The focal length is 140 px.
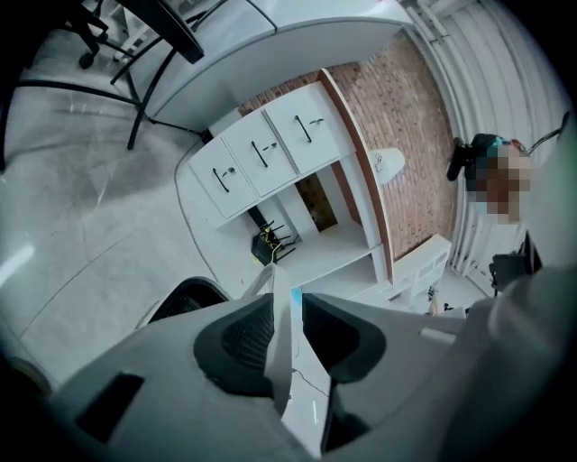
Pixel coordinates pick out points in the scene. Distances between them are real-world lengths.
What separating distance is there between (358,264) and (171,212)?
1.210 m

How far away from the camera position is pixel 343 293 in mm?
877

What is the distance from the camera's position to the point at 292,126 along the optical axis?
0.436 m

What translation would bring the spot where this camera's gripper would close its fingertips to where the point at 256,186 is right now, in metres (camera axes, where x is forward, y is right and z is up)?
(0.422, -0.138, 0.219)

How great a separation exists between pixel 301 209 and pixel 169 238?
0.832 meters

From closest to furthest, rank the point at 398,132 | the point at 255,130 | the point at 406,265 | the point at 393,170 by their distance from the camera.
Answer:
the point at 255,130
the point at 393,170
the point at 398,132
the point at 406,265

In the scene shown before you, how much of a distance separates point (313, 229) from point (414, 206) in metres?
1.244

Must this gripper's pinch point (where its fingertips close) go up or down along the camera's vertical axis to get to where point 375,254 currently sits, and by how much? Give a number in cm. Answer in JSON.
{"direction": "down", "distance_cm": 10.2}

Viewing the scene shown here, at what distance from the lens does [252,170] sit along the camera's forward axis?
50.6 centimetres

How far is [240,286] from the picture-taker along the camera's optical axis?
0.588 m

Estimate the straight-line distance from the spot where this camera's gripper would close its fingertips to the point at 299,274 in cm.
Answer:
75.9

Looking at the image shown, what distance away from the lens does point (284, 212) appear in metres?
1.101

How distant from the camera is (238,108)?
792 mm

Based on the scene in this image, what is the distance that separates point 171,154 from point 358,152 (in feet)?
2.810

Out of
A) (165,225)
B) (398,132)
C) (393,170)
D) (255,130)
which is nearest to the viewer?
(165,225)

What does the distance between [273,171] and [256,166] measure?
0.071m

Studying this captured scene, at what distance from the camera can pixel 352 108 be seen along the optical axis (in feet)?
2.719

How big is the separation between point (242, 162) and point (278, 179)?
6.21 inches

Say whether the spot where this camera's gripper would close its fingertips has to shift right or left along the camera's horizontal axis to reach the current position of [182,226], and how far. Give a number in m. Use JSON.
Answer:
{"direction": "left", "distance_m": 0.407}

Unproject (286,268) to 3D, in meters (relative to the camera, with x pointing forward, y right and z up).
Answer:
(0.949, -0.017, -0.298)

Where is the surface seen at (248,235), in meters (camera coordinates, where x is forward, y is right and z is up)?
(0.918, -0.278, -0.056)

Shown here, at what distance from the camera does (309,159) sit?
0.488 m

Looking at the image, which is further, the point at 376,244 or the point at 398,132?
the point at 398,132

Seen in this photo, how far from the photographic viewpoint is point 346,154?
1.614 ft

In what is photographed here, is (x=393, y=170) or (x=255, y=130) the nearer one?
(x=255, y=130)

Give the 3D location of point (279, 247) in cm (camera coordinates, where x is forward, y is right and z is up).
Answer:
(119.1, -7.6, -18.4)

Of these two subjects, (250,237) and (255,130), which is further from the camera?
(250,237)
